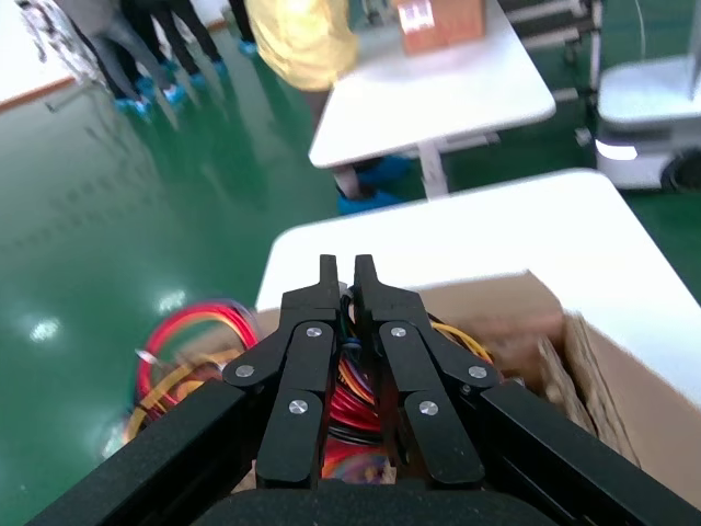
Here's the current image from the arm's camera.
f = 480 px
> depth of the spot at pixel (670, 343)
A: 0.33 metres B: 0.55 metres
B
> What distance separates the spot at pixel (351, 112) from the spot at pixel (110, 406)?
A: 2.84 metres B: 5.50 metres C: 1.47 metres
C
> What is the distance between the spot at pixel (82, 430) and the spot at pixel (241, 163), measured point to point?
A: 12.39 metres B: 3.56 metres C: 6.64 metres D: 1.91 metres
D
